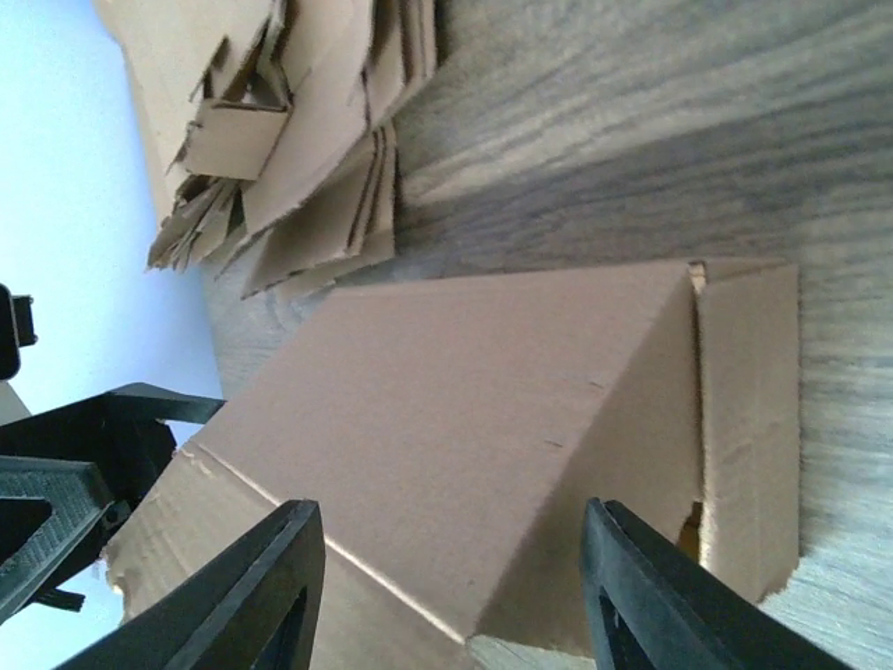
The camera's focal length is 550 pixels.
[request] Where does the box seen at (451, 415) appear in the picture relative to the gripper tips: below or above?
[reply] above
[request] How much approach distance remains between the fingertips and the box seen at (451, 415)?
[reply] 1.5 in
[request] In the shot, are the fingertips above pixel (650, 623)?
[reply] yes
